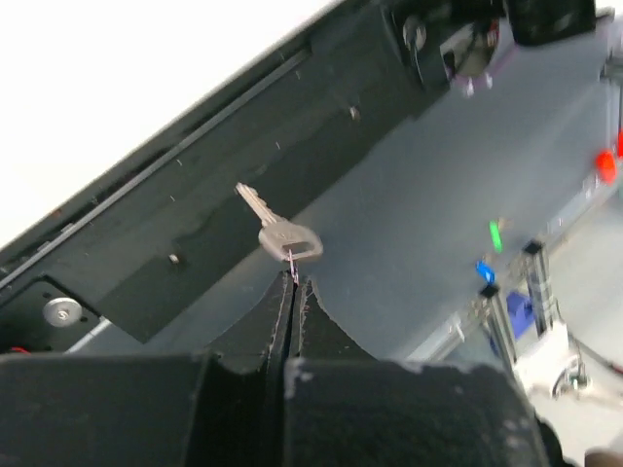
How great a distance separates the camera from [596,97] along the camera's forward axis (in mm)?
626

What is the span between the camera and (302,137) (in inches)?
15.60

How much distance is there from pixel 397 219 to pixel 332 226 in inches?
4.05

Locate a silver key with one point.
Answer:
(277, 229)

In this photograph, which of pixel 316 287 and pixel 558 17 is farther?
pixel 316 287

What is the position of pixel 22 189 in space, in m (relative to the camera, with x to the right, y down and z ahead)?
(-0.227, -0.039, 0.300)

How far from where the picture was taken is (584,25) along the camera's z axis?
31.9 centimetres

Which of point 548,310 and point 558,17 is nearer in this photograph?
point 558,17

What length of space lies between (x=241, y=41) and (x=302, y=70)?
0.06 meters

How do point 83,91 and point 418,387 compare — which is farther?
point 83,91

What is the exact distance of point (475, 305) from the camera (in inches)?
27.16

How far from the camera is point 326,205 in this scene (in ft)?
1.47

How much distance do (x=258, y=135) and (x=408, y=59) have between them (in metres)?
0.19

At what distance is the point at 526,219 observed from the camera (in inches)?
26.21

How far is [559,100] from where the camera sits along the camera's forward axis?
0.58 meters

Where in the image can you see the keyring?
(292, 264)

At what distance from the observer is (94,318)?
0.36 meters

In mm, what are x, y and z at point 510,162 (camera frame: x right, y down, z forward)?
(309, -115, 584)

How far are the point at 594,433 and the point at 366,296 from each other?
1.81m
